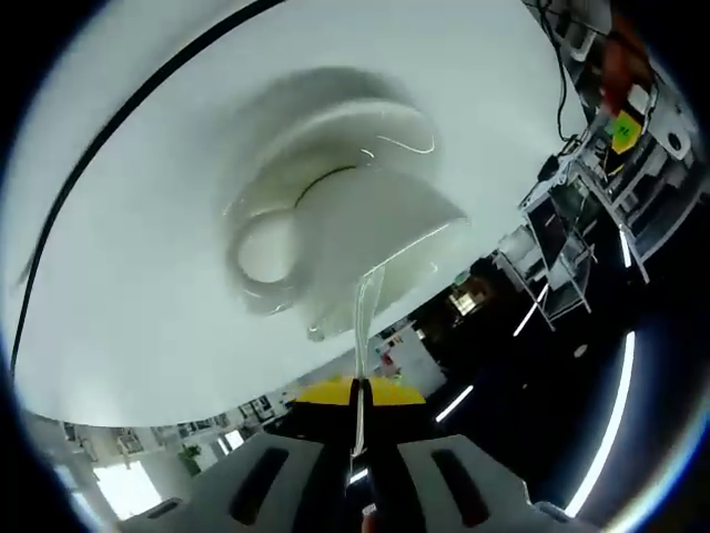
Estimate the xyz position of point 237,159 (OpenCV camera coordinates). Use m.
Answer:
(-0.057, -0.051, 0.091)

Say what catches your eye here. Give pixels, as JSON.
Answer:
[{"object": "thin metal spoon", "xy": [364, 333]}]

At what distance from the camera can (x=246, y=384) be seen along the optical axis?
509mm

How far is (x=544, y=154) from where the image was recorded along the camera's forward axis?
1.220 feet

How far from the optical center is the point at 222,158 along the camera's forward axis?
0.278 ft

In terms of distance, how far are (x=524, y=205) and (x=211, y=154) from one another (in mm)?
854

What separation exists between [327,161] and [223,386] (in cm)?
51.7

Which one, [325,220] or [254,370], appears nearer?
[325,220]

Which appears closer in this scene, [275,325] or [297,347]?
[275,325]

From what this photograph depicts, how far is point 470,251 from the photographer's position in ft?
2.528

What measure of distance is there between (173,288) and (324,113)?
0.474ft

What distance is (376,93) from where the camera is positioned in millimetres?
100

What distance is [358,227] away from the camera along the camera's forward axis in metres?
0.082

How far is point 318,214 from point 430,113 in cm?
11.3

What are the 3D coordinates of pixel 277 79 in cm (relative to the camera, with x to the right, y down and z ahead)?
(-3.4, -7.8, 6.9)

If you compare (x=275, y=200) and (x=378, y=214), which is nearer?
(x=378, y=214)

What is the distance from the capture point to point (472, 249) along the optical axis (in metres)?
0.758

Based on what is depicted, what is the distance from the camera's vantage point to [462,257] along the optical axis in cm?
74.5
